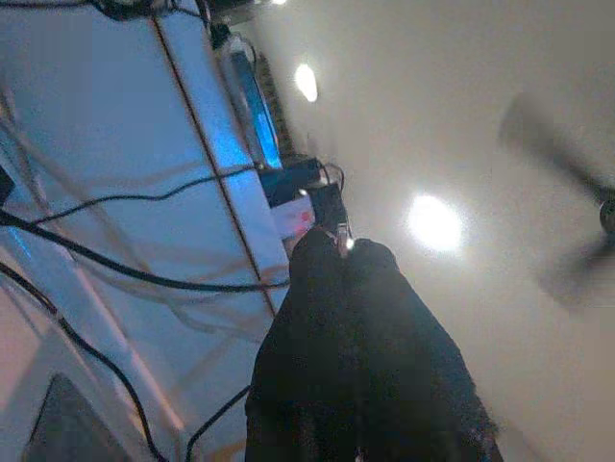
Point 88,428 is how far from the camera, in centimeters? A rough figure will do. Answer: 36 cm.
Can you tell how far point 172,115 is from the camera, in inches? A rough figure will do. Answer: Its depth is about 15 in.
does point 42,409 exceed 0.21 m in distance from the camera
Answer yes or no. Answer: Yes.
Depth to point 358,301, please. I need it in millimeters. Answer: Roughly 72 mm.
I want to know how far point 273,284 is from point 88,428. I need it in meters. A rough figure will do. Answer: Close to 0.23 m.
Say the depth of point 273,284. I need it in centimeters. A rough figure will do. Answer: It's roughly 47 cm from the lens.
